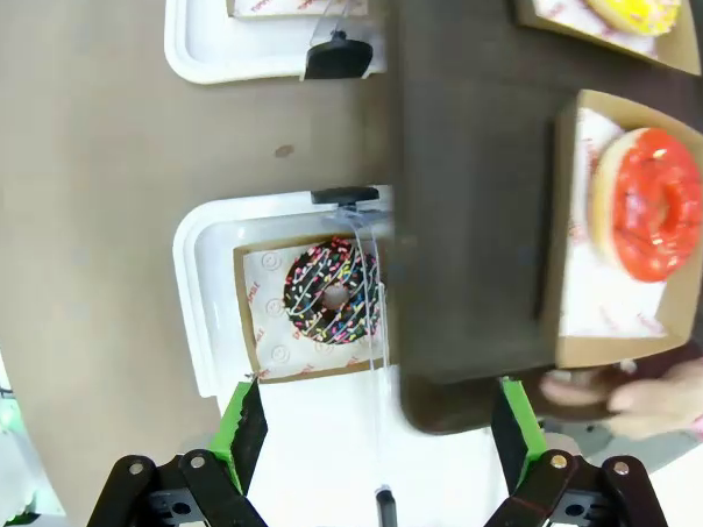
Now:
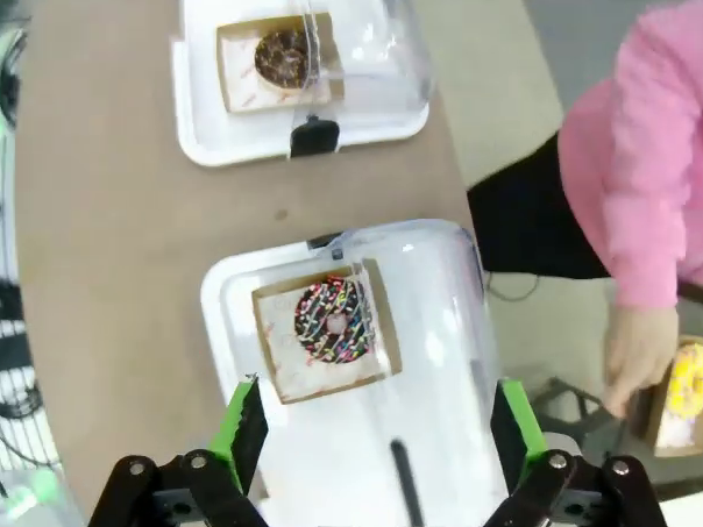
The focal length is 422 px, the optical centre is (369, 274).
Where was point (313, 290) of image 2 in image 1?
[312, 255]
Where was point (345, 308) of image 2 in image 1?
[347, 282]
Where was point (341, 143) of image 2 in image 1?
[372, 70]
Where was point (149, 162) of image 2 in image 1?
[128, 72]
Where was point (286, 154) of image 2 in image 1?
[299, 75]
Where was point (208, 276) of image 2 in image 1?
[186, 221]
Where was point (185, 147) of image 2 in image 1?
[171, 58]
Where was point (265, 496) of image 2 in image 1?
hidden
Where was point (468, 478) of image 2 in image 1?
[454, 473]
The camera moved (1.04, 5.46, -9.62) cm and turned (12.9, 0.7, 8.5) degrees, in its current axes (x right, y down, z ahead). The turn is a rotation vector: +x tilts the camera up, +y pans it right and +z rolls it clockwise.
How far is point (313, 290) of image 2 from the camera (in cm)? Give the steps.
In image 1: (312, 255)
Lens distortion: small
With the camera's turn undone = (312, 255) rotated by (-12.9, -0.7, -8.5) degrees = (311, 360)
Parallax in y = 360 - 290 = 70 px
Pixels from centre = 360 - 274 = 86 px
Depth = (focal length * move down - pixels from centre * move ahead) / parallax = (422 * 5.46 - 86 * (-9.62)) / 70 = (2304.12 - (-827.32)) / 70 = 3131.44 / 70 = 44.7 cm
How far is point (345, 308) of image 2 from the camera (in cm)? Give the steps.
In image 1: (347, 282)
Lens distortion: small
With the camera's turn undone = (347, 282) rotated by (-12.9, -0.7, -8.5) degrees = (350, 383)
Parallax in y = 383 - 308 = 75 px
Pixels from centre = 383 - 274 = 109 px
Depth = (focal length * move down - pixels from centre * move ahead) / parallax = (422 * 5.46 - 109 * (-9.62)) / 75 = (2304.12 - (-1048.58)) / 75 = 3352.7 / 75 = 44.7 cm
